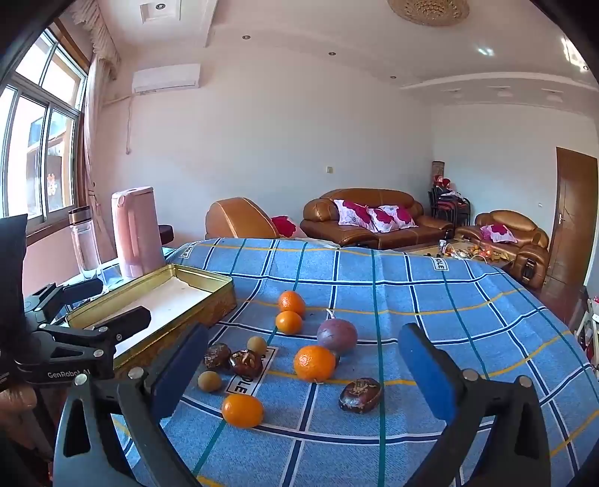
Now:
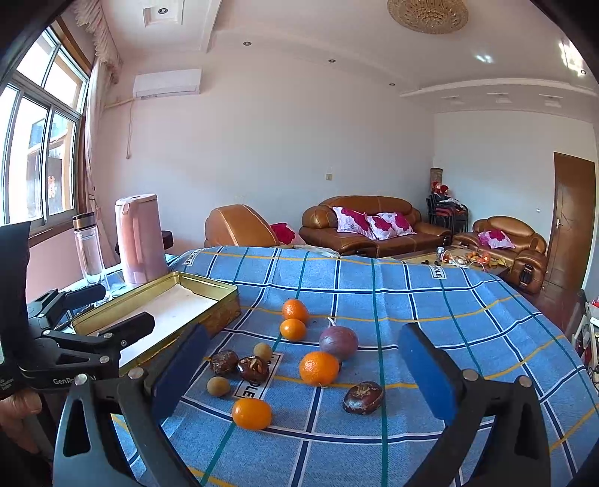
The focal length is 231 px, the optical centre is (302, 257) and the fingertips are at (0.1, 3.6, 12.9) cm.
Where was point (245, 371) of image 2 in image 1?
[237, 365]
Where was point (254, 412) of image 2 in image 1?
[244, 409]
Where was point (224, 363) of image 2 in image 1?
[216, 357]
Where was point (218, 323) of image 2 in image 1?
[212, 315]
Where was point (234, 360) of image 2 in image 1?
[226, 354]
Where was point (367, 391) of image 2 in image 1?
[364, 388]
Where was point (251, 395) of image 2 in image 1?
[243, 390]
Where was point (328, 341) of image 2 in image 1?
[326, 335]
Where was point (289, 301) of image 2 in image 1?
[285, 293]
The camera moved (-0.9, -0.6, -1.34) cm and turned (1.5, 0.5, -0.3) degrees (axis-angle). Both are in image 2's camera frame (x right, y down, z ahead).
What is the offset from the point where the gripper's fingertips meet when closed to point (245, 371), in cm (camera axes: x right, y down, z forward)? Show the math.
Match in image 1: (237, 365)
Lens distortion: significant, but it mostly cancels in the depth
With the camera's turn undone = (237, 365) rotated by (-1.5, -0.5, 0.3) degrees = (233, 372)
Shift in x = 233 - 245 = -12 px
Pixels from centre = 233 - 302 = -69 px
Depth = (focal length * move right - pixels from centre * move ahead) / shift = (231 * (-0.9) - (-69) * (-1.34)) / (-12) = (-207.9 - 92.46) / (-12) = -300.36 / (-12) = 25.0 cm
Right of the camera: about -6.9 cm
Down from the camera: about 13.8 cm
From the fingertips = (right, down, depth) - fingertips = (-6.9, 13.8, 25.0) - (0.1, 3.6, 12.9) = (-7.0, 10.2, 12.1) cm
Would closing now pinch that exact spot? no
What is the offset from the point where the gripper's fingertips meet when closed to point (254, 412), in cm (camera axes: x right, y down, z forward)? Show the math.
Match in image 1: (244, 409)
Lens distortion: too large to triangulate
Depth: about 18.1 cm
Right of the camera: about -4.5 cm
Down from the camera: about 14.8 cm
From the fingertips = (right, down, depth) - fingertips = (-4.5, 14.8, 18.1) - (0.1, 3.6, 12.9) = (-4.6, 11.2, 5.2) cm
Would closing now pinch that exact spot? no
